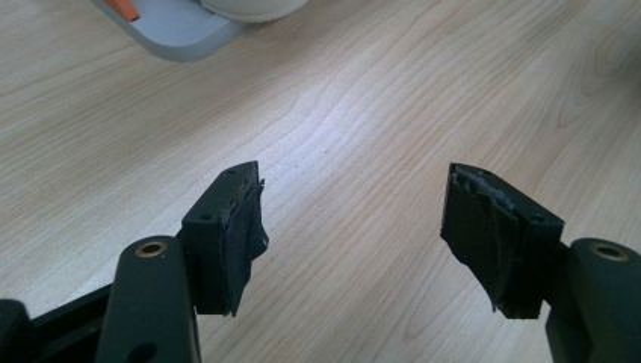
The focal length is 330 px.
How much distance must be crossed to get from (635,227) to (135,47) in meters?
0.329

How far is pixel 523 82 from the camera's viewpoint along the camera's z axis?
0.240 meters

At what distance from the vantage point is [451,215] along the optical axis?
0.097 m

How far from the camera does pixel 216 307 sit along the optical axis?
75 millimetres

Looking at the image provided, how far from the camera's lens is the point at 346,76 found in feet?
0.676

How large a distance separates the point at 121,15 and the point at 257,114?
8.7 cm

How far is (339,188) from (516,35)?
203 millimetres

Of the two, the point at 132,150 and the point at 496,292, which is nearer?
the point at 496,292

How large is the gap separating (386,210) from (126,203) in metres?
0.129

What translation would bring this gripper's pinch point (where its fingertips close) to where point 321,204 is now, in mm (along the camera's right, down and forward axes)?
(-9, 5, 59)

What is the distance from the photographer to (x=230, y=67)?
190mm

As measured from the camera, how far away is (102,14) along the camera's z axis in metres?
0.184

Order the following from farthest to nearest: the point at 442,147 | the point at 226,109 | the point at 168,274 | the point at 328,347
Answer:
the point at 442,147
the point at 226,109
the point at 328,347
the point at 168,274

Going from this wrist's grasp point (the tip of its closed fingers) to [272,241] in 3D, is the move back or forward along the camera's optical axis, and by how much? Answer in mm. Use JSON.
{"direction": "forward", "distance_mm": 47}

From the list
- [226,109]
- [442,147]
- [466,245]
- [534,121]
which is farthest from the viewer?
[534,121]

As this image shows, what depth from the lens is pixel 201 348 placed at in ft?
0.453

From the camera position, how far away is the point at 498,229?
7.7 cm

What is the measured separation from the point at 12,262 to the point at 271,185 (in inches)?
4.41

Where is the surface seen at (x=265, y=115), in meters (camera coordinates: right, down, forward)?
(-0.031, -0.037, 0.184)

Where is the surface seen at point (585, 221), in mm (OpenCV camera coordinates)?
(169, 25, 208)

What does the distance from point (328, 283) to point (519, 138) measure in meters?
0.163

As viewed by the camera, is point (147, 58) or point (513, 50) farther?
point (513, 50)

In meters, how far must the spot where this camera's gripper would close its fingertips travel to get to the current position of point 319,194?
0.062

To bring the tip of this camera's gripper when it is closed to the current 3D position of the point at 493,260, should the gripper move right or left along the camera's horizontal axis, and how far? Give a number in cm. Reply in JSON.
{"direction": "right", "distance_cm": 3.2}

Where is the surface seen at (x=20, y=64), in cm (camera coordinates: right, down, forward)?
(-15.1, -5.9, 16.4)

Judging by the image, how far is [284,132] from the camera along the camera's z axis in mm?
183

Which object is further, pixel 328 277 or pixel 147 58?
pixel 147 58
